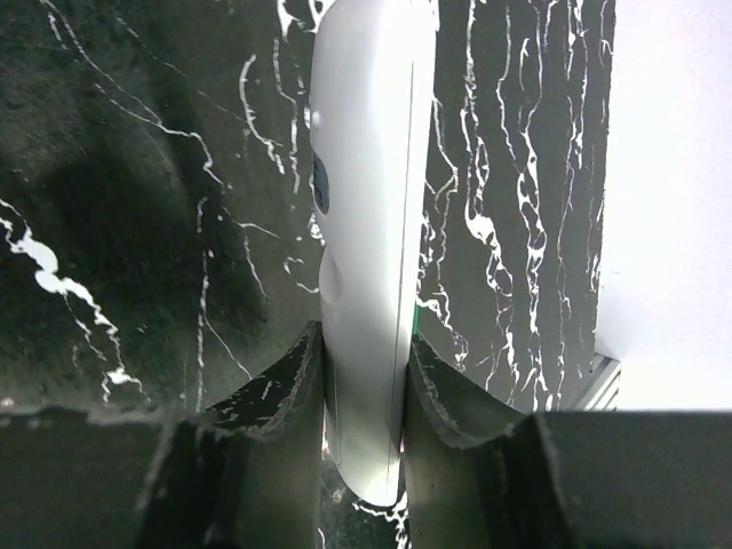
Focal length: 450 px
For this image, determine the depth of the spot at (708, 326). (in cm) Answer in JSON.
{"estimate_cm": 43.1}
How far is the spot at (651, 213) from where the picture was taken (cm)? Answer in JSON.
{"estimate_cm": 42.0}
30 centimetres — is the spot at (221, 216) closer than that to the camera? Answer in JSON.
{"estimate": true}
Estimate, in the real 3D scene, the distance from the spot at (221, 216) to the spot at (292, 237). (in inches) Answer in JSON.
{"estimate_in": 1.2}
